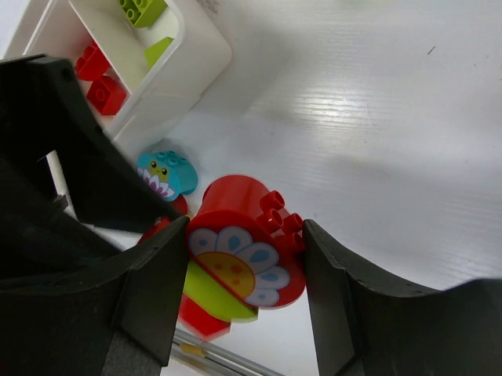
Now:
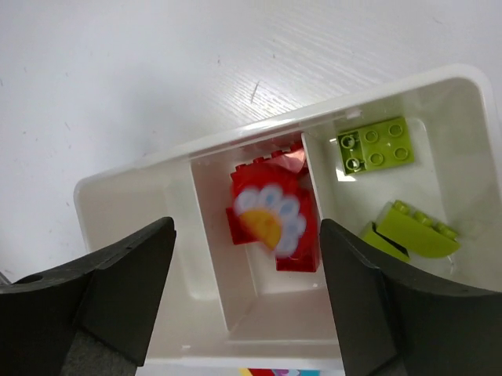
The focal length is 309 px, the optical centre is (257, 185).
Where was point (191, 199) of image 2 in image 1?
hidden
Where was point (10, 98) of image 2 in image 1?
out of view
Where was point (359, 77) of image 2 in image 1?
out of view
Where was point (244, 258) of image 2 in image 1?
hidden
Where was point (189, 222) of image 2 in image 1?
hidden
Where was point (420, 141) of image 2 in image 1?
out of view
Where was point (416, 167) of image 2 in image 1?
out of view
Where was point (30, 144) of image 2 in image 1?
out of view
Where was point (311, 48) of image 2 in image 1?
out of view
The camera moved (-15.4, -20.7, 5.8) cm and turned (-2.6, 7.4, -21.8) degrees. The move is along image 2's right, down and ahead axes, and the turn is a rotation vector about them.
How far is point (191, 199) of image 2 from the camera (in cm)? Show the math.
Same point in image 1: hidden, so can't triangulate
Estimated depth ≈ 29.8 cm
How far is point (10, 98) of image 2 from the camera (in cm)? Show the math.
Same point in image 1: out of view, so can't triangulate
Estimated depth ≈ 38.3 cm
